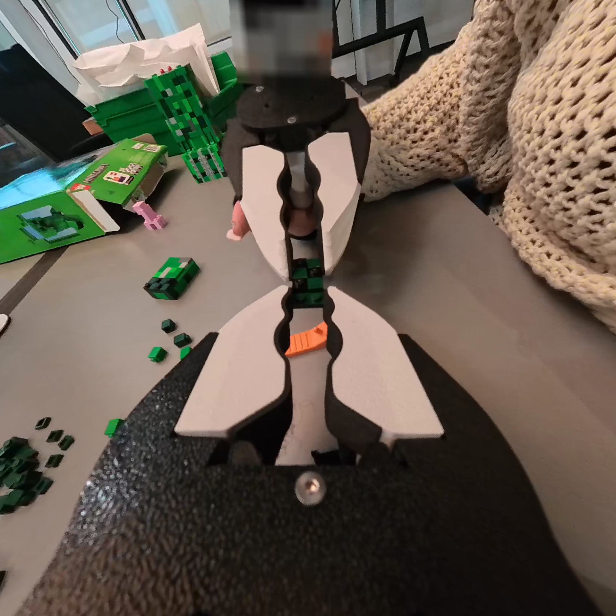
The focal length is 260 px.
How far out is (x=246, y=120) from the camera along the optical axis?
167mm

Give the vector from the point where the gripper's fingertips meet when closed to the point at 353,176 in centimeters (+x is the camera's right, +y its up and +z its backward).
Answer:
(2.6, 6.6, -0.3)

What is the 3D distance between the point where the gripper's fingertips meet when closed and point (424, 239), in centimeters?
14.9

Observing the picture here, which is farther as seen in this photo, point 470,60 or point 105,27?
point 105,27

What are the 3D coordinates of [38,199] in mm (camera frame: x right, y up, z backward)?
(-388, 156, -372)

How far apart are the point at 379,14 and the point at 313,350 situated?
10.446ft

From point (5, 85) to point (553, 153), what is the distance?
1.71 metres

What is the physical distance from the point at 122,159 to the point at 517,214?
57.4 centimetres

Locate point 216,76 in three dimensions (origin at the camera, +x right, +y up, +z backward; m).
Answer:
(-0.230, 0.582, -0.649)

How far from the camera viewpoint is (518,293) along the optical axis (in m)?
0.18

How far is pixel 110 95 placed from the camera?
54.1 cm

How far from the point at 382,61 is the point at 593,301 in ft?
13.63

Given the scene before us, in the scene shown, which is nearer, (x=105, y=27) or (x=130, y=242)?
(x=130, y=242)

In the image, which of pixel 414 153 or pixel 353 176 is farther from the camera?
pixel 414 153

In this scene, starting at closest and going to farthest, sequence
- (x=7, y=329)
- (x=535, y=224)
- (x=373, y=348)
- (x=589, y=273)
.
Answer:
(x=373, y=348)
(x=589, y=273)
(x=535, y=224)
(x=7, y=329)

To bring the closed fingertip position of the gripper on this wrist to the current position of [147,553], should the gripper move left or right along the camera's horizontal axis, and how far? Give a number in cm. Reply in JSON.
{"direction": "left", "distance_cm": 2.6}

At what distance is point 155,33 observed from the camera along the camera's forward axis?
2989 mm

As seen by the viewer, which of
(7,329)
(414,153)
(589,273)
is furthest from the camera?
(7,329)

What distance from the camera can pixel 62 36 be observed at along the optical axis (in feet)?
4.07

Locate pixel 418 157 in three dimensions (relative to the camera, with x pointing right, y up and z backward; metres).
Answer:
(0.113, 0.154, -0.265)

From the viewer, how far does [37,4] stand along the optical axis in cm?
117.1

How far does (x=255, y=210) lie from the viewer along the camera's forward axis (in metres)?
0.15

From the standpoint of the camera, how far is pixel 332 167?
150 millimetres

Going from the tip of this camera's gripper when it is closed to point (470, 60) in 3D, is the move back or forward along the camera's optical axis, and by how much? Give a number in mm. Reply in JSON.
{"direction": "forward", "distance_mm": 46}

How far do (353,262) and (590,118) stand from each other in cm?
15.7

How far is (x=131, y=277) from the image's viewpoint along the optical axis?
1.047 feet

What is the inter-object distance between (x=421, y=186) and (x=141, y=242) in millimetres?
384
